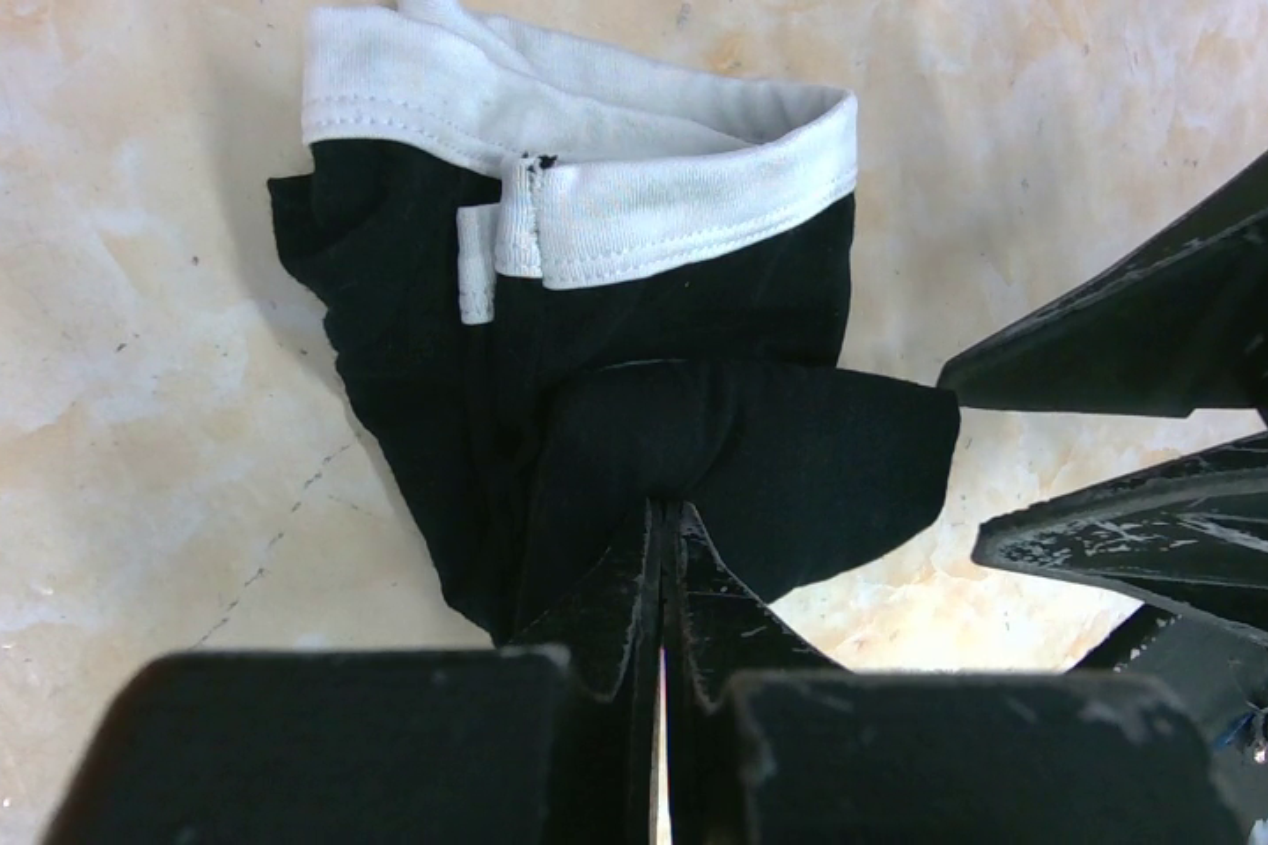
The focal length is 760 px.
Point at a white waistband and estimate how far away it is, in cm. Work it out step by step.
Location: (492, 106)
Edge pixels: (304, 99), (814, 215)
Size in pixels = sqrt((814 - 304)**2 + (215 - 99)**2) = 523 px
Physical size ~ 8.8 cm
Distance from the camera = focal length * physical size / size in pixels = 760 * 8.8 / 523 = 12.8 cm
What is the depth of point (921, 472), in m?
0.163
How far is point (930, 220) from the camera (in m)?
0.206
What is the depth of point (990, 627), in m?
0.231
